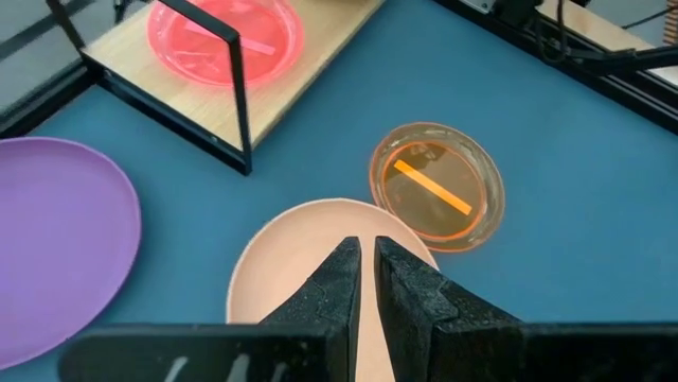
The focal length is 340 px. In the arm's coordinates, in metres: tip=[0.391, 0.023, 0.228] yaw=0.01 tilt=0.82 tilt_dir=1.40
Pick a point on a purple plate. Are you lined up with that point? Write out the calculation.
Purple plate: at (69, 201)
Where the gripper would land, going straight down: (307, 325)
Offset right in the image ≈ -0.224 m
Offset up in the image ≈ 0.102 m
Image right, in the arm's axes = (cos(yaw), sin(yaw)) = (cos(0.01), sin(0.01)) = (1.000, 0.010)
Image up, in the arm's axes = (-sin(yaw), cos(yaw)) = (-0.010, 1.000)
Move = offset right · image right + offset up · image up = -0.224 · (1.000, 0.010) + 0.102 · (-0.010, 1.000) = (-0.225, 0.100) m
Target = tip + move = (0.391, 0.023) + (-0.225, 0.100) = (0.166, 0.123) m
Length of the move = √((-0.225)² + 0.100²) = 0.246 m
Lined up (within 0.02 m)? 0.246 ≥ 0.02, so no
